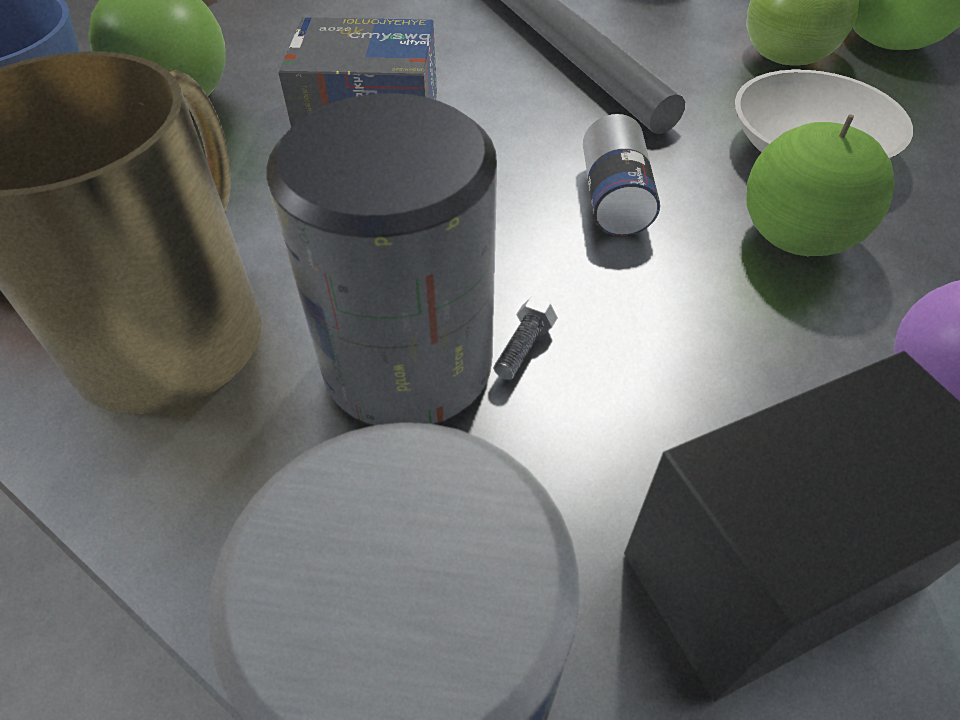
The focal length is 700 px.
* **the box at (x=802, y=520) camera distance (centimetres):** 18.4
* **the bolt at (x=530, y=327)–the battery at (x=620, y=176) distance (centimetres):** 9.5
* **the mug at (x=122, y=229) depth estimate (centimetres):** 22.7
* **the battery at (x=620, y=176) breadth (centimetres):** 3.1
